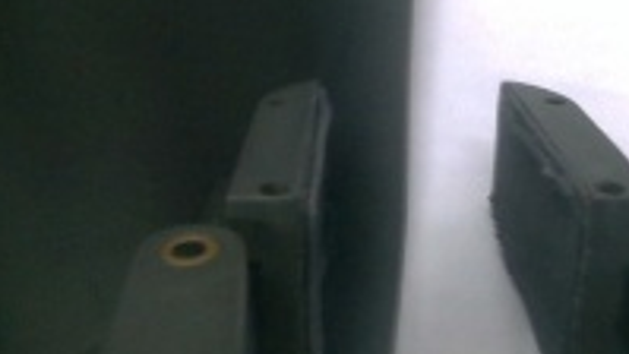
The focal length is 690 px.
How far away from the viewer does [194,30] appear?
0.16 meters

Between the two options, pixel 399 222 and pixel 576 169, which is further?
pixel 399 222

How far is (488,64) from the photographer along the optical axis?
0.475 ft

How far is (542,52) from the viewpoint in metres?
0.14

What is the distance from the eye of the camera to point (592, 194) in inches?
2.88

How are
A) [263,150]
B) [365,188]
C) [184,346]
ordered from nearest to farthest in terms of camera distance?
[184,346] → [263,150] → [365,188]

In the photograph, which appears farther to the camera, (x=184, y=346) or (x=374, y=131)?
(x=374, y=131)

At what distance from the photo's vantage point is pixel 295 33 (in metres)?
0.15

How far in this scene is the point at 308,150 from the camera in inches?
3.48

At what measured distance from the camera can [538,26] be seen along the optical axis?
142mm

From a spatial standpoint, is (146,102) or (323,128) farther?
(146,102)

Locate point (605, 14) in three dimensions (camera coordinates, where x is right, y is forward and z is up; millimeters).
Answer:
(61, 138, 34)

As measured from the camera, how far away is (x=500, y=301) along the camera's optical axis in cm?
14.5

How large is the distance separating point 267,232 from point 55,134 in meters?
0.10

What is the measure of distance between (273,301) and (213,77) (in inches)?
3.44

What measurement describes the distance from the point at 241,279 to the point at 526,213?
0.04 meters

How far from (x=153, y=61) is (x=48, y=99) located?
0.085 ft

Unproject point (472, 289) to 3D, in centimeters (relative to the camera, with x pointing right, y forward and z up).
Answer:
(3.2, 14.2, -2.3)

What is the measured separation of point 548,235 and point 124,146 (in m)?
0.10

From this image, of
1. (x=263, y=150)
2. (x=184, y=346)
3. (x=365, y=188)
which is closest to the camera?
(x=184, y=346)

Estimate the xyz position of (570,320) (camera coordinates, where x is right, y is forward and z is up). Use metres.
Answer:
(0.029, 0.079, -0.016)

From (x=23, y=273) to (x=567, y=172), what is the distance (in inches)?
4.73

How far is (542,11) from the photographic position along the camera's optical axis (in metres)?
0.14
